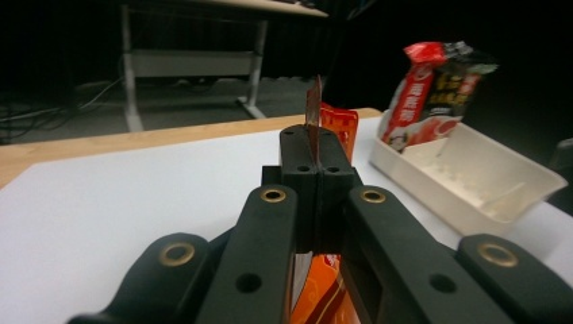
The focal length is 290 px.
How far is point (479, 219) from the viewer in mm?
368

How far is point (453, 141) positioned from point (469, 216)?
17.5cm

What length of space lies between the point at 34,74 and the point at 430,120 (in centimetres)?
170.0

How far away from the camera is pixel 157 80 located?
2035mm

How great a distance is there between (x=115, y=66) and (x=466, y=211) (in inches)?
80.85

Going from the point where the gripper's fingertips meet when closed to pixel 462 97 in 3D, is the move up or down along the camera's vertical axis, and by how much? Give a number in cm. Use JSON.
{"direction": "up", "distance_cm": 9.8}

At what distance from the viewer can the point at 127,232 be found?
29.2cm

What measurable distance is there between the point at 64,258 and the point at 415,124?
470mm

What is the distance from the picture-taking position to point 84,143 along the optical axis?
1.348ft

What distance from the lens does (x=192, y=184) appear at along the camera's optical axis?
371 millimetres

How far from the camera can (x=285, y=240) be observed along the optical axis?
62 millimetres

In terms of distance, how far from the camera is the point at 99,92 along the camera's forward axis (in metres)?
1.782

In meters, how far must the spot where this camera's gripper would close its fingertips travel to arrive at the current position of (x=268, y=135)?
0.407

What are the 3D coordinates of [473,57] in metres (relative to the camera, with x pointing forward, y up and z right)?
(0.418, 0.151, 0.269)

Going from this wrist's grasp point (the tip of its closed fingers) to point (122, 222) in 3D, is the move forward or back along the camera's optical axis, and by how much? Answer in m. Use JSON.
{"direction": "forward", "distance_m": 0.194}

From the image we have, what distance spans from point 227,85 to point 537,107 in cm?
193.3

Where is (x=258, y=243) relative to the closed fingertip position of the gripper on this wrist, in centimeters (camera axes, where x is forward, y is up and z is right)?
(-4.7, -2.1, -1.0)

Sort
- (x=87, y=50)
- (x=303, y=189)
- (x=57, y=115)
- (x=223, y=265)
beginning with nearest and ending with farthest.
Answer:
(x=223, y=265) < (x=303, y=189) < (x=57, y=115) < (x=87, y=50)

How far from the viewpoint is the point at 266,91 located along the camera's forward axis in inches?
93.44

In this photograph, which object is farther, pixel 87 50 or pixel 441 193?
pixel 87 50

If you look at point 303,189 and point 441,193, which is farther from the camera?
point 441,193

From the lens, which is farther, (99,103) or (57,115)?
(99,103)

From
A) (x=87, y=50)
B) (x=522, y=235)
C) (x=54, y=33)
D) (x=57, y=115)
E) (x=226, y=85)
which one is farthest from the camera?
(x=226, y=85)

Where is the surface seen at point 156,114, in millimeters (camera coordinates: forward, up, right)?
(1767, 292, -787)

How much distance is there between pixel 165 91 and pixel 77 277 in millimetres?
2000

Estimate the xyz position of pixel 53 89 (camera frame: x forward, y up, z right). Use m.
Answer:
(1.383, 0.346, -1.108)

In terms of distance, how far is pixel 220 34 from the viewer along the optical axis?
81.01 inches
